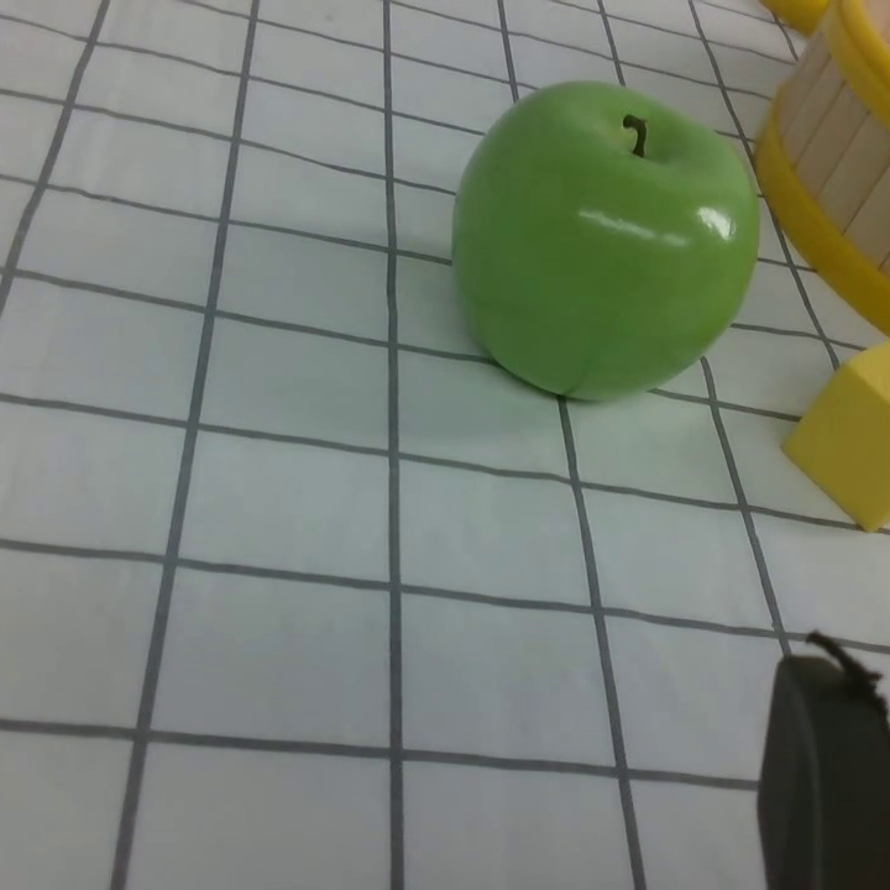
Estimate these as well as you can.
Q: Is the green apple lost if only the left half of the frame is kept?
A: yes
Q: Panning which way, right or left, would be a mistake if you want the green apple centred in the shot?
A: left
